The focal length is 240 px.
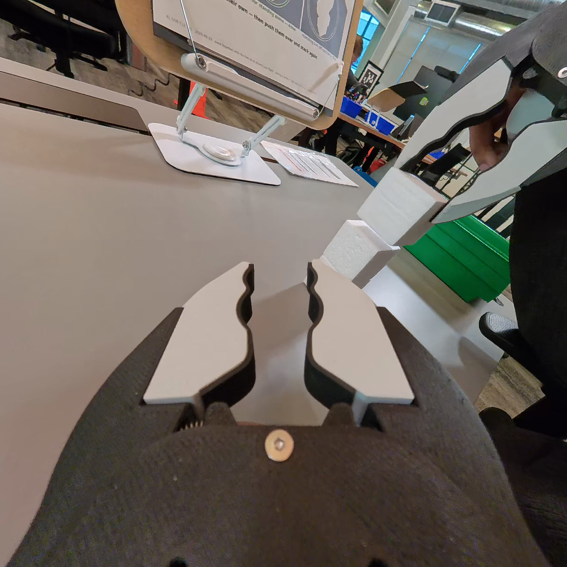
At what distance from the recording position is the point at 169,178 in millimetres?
345

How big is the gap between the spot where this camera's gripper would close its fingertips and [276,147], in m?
0.642

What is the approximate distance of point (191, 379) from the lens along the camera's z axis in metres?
0.068

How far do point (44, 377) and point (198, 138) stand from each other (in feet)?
1.581

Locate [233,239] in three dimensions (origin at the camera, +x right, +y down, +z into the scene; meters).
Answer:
(-0.065, -0.058, 0.311)

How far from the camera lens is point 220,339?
0.262ft

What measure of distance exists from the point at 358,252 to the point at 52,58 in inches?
138.75

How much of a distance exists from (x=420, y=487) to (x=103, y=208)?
326 millimetres

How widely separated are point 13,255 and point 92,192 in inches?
4.40

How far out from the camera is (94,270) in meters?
0.203

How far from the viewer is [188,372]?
0.228 feet

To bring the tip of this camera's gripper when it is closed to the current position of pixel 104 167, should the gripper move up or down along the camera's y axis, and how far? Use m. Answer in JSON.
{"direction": "up", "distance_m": 0.137}

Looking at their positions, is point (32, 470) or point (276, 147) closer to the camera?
point (32, 470)

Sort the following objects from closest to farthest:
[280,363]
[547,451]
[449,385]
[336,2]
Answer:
[449,385]
[280,363]
[547,451]
[336,2]

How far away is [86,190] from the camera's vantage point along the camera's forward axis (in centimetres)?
26.2

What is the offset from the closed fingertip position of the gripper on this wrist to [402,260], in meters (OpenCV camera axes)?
(0.248, -0.038, 0.349)

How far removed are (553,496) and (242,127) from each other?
379.9cm

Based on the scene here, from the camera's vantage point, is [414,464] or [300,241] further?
[300,241]

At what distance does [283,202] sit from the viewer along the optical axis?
452 mm

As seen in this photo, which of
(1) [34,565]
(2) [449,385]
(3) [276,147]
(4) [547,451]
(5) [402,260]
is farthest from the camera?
(3) [276,147]

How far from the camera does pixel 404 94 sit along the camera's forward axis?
221.3cm

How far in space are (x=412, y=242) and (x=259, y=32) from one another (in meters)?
0.330

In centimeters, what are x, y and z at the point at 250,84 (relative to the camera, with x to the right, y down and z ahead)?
(-4.3, -26.2, 31.3)

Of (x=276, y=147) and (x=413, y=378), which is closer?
(x=413, y=378)

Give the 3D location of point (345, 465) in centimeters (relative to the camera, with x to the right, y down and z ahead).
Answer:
(1.2, 3.6, 4.7)

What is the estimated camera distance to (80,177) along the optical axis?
0.271 meters

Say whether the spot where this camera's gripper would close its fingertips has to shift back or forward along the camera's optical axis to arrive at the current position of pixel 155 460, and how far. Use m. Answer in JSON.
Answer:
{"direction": "back", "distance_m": 0.096}
